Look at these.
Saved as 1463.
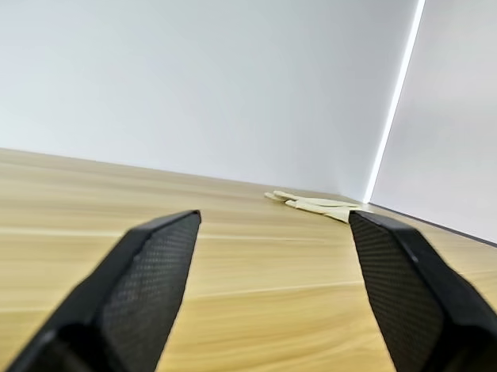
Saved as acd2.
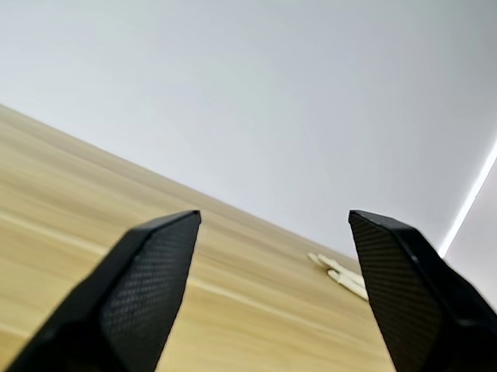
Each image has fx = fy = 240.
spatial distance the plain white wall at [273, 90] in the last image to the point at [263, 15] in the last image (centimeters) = 15.8
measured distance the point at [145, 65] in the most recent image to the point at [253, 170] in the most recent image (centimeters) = 33.3
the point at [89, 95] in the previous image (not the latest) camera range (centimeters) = 52.4
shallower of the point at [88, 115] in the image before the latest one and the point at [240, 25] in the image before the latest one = point at [88, 115] in the image before the latest one
